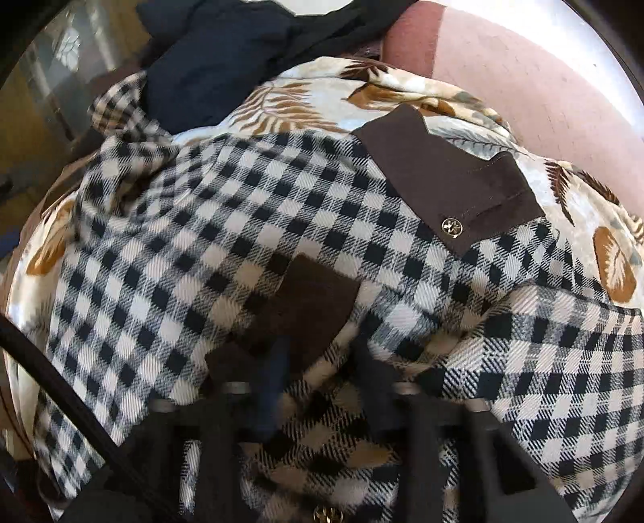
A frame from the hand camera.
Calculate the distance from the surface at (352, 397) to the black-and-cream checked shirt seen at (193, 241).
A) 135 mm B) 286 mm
A)

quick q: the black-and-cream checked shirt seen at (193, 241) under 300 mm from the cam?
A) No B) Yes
B)

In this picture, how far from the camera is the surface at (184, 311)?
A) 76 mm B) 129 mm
B)

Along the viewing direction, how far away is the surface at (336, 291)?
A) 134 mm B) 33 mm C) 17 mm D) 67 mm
A)

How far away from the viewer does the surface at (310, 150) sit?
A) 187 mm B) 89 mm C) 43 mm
A)

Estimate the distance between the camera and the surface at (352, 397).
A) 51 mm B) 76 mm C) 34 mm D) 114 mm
D)

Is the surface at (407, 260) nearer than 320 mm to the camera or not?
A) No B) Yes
B)

